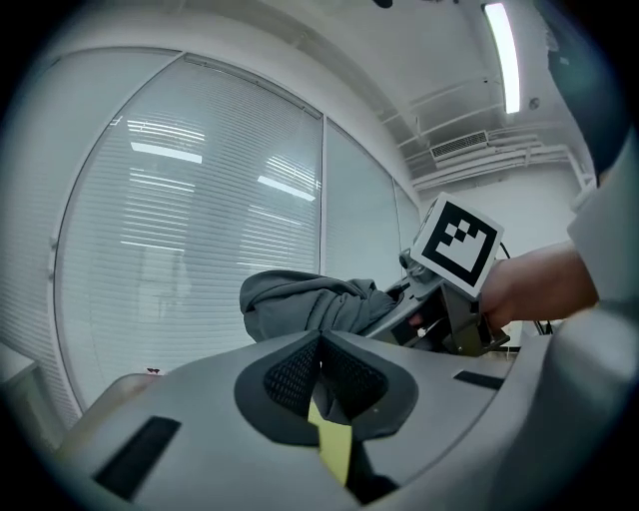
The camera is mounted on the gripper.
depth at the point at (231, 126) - 497 mm
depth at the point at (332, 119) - 923 mm
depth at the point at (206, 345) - 406 mm
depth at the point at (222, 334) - 449 mm
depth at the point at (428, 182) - 1863 mm
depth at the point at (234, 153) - 514 mm
